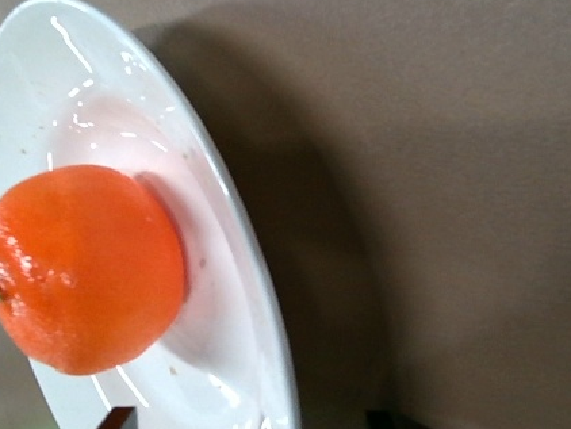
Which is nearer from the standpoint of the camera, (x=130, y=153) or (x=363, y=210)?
(x=363, y=210)

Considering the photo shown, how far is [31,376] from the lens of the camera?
0.427m

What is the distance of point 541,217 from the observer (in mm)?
106

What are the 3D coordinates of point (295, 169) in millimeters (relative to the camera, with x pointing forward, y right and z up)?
(153, 3, 13)

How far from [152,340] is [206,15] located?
115 millimetres

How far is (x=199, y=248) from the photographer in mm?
191

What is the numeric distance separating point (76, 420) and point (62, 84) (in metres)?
0.170

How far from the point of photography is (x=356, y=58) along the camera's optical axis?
131 millimetres

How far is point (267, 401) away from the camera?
14.8 centimetres

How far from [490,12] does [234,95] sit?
8.3 centimetres

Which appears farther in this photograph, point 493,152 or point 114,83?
point 114,83

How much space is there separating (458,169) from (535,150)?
1.7 cm

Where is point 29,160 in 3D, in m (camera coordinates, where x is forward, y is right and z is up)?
(0.247, -0.120, 0.025)

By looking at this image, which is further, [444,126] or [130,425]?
[130,425]

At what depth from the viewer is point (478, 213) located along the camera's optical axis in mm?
116

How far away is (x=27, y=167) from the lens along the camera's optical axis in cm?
24.9

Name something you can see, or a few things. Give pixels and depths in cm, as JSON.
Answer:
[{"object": "orange", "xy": [84, 269], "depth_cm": 16.7}, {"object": "plate", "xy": [123, 89], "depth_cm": 18.3}]

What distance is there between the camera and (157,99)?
0.541 ft
